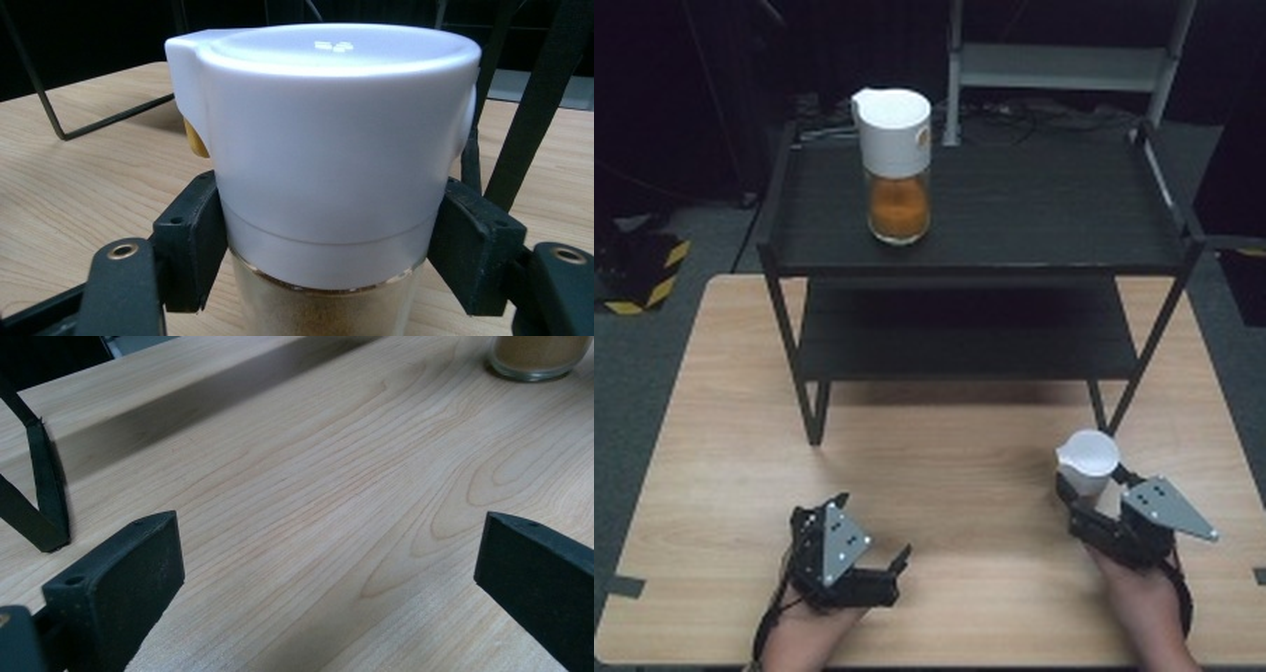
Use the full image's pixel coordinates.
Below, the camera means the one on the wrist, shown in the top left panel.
How far is the point at 448,315 from the point at 556,175?
(A) 15.5 centimeters
(B) 45.2 centimeters
(C) 26.5 centimeters
(D) 9.1 centimeters
(D)
Tell me which of the point at 520,199 and the point at 562,127 is more distant from the lens.
(A) the point at 562,127
(B) the point at 520,199
(A)
how far away is the point at 430,295 from the camera in this shot
(A) 60.5 centimeters
(B) 15.6 centimeters
(C) 7.9 centimeters
(D) 30.7 centimeters
(C)
Work out whether the point at 565,127 or the point at 556,175 is the more distant one.
(A) the point at 565,127
(B) the point at 556,175
(A)
